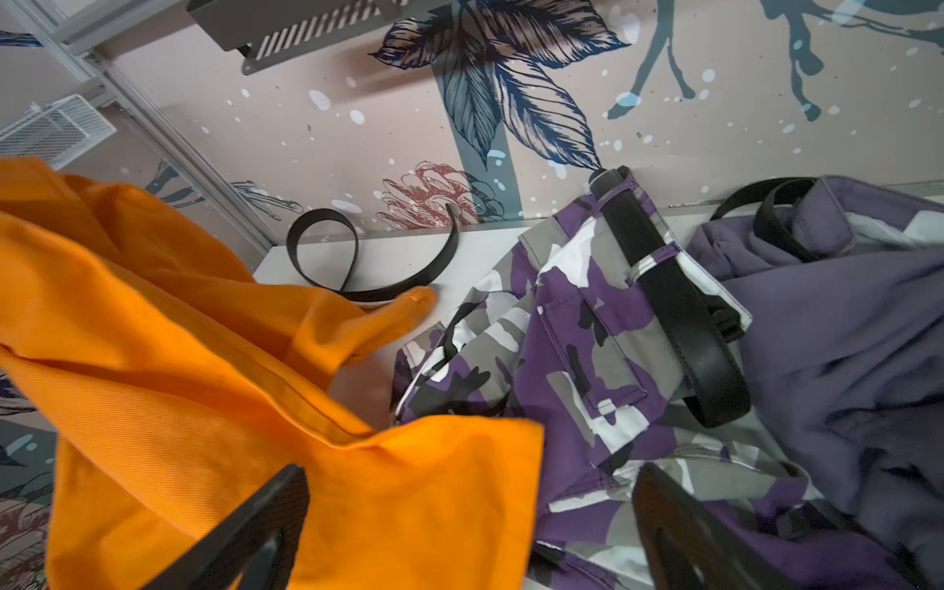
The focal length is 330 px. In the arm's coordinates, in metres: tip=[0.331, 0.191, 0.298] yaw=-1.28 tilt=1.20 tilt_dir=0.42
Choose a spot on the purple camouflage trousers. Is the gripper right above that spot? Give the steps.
Purple camouflage trousers: pixel (573, 332)
Going straight down, the gripper lands at: (564, 562)
Error right in the picture ≈ 0.046 m
Error up in the picture ≈ 0.189 m
Picture right, in the arm's axes = (cos(yaw), sin(yaw)) = (cos(-1.28), sin(-1.28)) = (0.287, -0.958)
Picture up, in the arm's axes = (-sin(yaw), cos(yaw)) = (0.958, 0.287)
Move = error right × picture right + error up × picture up = 0.046 × (0.287, -0.958) + 0.189 × (0.958, 0.287) = (0.194, 0.010) m
New position = tip + move = (0.331, 0.191) + (0.194, 0.010) = (0.525, 0.201) m
Distance to move = √(0.194² + 0.010²) = 0.194 m
Lined up (within 0.02 m)? 0.194 ≥ 0.02, so no
